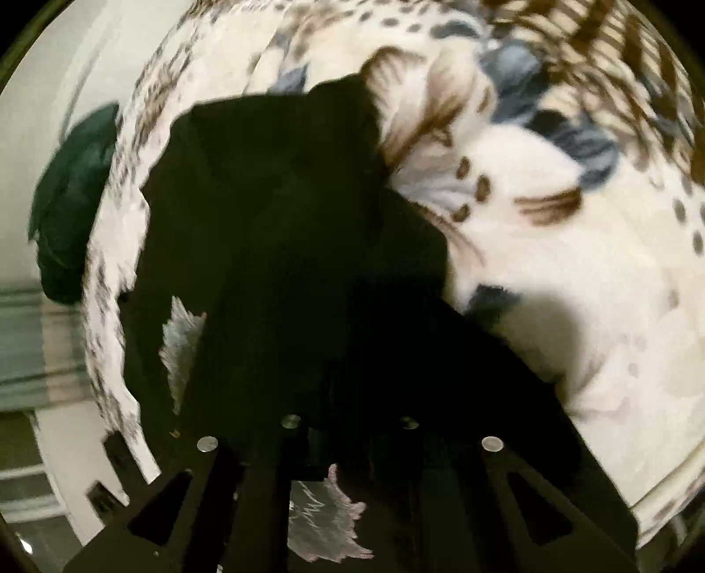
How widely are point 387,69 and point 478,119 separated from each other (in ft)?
0.196

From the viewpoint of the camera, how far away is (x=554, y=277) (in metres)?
0.089

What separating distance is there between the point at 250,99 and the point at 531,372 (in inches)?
9.21

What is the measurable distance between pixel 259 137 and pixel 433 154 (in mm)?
115

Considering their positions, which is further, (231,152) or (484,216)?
(231,152)

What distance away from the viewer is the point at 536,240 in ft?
0.300

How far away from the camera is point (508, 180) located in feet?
0.306

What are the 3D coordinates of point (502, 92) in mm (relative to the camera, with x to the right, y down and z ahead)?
(71, -96, 83)

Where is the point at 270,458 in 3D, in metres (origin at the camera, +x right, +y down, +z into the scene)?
(-0.022, 0.045, 0.065)

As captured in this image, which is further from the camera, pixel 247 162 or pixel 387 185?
pixel 247 162

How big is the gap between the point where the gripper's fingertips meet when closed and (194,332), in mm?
152

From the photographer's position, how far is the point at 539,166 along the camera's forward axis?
8.5cm

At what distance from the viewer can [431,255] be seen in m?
0.114

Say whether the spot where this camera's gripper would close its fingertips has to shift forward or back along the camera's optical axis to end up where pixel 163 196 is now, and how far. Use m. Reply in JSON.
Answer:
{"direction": "forward", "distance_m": 0.077}

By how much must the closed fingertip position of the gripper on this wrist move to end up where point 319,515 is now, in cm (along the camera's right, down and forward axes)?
(-2.4, 12.2, 2.4)

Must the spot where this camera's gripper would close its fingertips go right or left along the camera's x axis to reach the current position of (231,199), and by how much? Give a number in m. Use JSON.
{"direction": "left", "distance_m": 0.082}

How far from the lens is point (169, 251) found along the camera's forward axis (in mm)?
208

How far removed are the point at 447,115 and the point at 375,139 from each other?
0.125ft

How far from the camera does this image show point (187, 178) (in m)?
0.186

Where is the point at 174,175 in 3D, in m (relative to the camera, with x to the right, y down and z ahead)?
(-0.164, -0.115, 0.195)

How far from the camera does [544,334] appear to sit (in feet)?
0.308

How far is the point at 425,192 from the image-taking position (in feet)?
0.368

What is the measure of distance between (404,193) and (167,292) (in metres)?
0.227

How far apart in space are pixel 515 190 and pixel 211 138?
0.678ft

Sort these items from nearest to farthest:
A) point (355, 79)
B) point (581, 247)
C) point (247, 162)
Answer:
point (581, 247) → point (355, 79) → point (247, 162)

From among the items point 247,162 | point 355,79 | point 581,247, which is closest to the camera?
point 581,247

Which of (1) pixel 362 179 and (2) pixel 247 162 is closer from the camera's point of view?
(1) pixel 362 179
